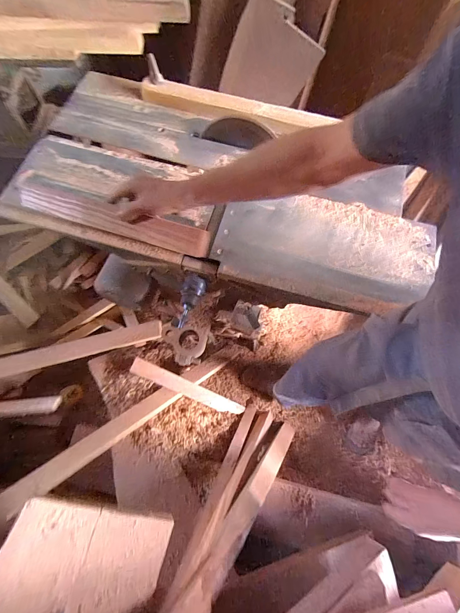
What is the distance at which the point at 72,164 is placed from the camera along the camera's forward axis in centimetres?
67.3

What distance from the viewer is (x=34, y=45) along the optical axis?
906 millimetres

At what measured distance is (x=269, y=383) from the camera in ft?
3.794

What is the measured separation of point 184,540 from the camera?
74.3 centimetres

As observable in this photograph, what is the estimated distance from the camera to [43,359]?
93.1 centimetres

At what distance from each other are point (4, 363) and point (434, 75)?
122.5cm

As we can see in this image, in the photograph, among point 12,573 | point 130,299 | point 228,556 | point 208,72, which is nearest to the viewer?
point 12,573

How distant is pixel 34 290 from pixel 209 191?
4.098 ft

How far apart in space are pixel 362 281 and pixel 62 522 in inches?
29.18

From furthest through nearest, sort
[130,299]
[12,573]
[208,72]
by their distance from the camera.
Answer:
[208,72], [130,299], [12,573]

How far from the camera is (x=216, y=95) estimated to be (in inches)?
27.49

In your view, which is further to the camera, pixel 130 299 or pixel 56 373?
pixel 56 373

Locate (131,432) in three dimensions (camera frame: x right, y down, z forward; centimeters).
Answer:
(-31.0, 39.7, 85.9)

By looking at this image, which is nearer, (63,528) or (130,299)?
(63,528)

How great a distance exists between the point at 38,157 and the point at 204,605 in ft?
3.388

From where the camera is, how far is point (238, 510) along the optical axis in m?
0.684

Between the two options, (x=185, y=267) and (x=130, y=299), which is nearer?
(x=185, y=267)

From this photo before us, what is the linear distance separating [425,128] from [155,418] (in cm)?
95.5

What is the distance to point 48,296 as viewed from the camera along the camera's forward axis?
1.288 metres

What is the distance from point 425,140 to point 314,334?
100.6 cm

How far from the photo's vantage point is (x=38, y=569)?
46.0 cm

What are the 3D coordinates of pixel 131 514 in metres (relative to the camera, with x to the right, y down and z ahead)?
(-0.191, 0.403, 0.529)

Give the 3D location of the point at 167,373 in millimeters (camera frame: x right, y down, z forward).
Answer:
(-214, 229, 937)
